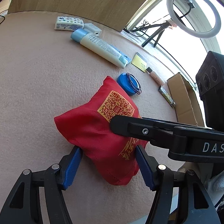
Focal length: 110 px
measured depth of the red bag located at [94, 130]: 99 millimetres
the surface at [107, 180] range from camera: 103 millimetres
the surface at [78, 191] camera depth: 106 millimetres
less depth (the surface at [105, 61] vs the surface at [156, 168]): The surface at [156, 168]
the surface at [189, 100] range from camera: 254 millimetres
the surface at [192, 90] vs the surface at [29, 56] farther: The surface at [192, 90]
